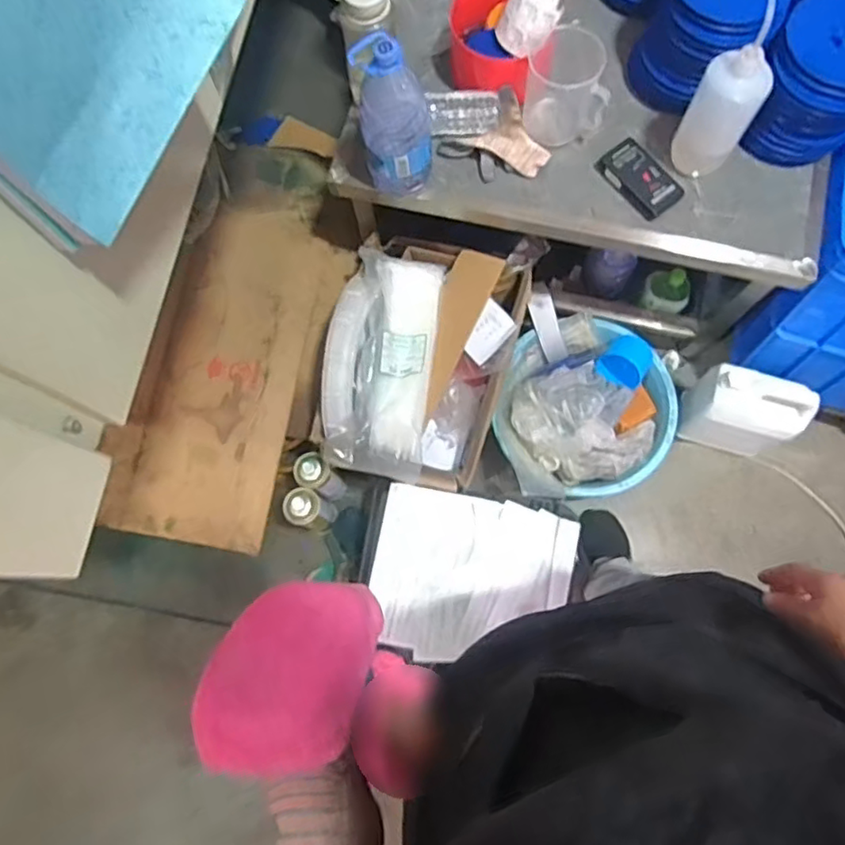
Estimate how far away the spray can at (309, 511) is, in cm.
121.0
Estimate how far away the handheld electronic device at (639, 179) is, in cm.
98.2
